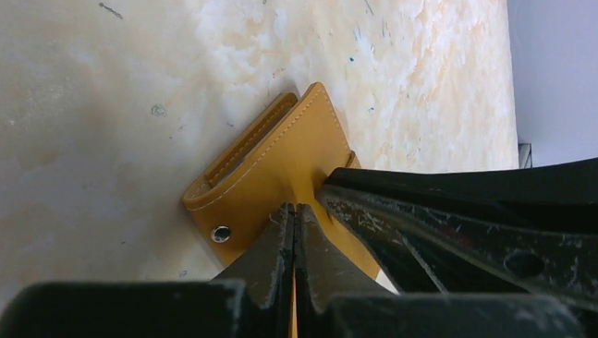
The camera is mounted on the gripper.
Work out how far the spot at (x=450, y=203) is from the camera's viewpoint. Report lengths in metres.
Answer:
Around 0.132 metres.
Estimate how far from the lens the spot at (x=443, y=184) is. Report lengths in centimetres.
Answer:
Maybe 13.8 centimetres.
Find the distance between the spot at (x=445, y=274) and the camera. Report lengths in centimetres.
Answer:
It's roughly 13.6 centimetres from the lens.
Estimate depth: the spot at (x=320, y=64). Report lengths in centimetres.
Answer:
Close to 19.3 centimetres.
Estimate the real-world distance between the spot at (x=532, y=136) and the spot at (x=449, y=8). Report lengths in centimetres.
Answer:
approx 42.3 centimetres
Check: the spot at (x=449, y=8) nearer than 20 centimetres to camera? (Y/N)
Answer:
N
